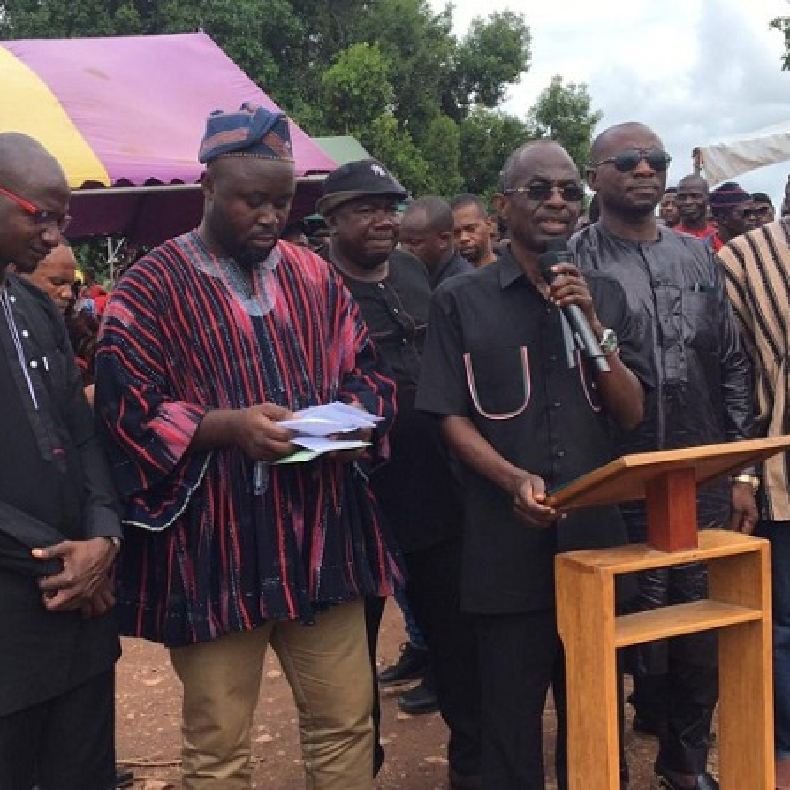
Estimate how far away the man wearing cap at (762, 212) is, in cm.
731.8
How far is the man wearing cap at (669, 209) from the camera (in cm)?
845.7
